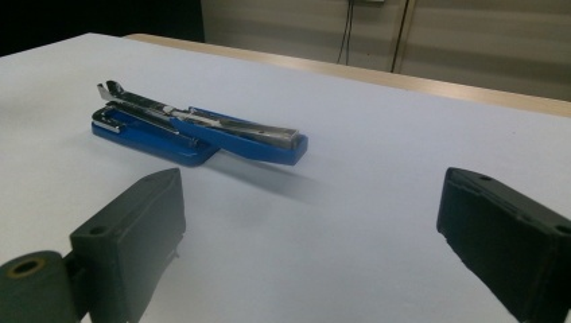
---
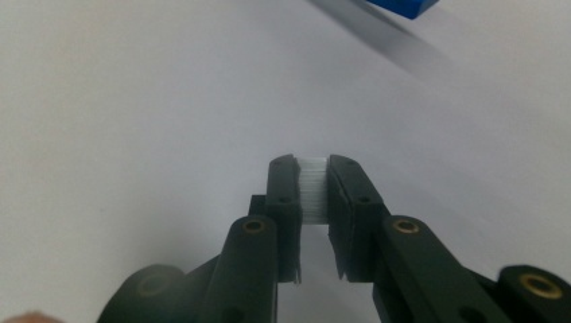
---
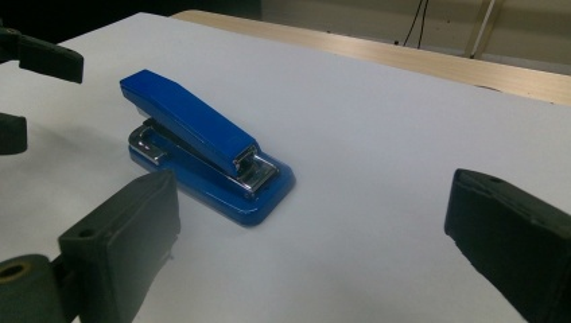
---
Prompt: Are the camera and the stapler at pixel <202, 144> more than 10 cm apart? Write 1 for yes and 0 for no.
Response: 1

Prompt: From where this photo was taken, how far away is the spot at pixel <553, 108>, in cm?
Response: about 23.0 cm

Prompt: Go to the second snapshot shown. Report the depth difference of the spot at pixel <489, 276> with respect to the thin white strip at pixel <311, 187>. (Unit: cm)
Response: about 2.8 cm

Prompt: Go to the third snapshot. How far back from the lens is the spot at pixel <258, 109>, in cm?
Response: about 26.5 cm

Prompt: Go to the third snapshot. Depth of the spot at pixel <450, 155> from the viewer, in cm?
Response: about 20.3 cm

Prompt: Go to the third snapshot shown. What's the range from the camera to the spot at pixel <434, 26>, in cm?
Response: about 119.8 cm

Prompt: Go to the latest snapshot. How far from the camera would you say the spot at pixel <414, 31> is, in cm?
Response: about 123.4 cm

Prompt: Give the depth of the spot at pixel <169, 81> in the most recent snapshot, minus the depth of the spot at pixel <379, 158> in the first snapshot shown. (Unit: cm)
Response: -4.5 cm

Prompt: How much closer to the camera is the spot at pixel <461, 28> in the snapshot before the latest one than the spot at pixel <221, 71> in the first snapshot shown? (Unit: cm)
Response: 22.3 cm

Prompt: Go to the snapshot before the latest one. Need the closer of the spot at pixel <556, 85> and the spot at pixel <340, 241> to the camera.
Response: the spot at pixel <340, 241>

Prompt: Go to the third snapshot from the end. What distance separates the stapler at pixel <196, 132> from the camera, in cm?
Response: about 23.1 cm

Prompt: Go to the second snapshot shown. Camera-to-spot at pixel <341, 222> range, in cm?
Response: about 8.0 cm

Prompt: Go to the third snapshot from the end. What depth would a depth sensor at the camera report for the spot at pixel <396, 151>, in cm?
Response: about 25.0 cm

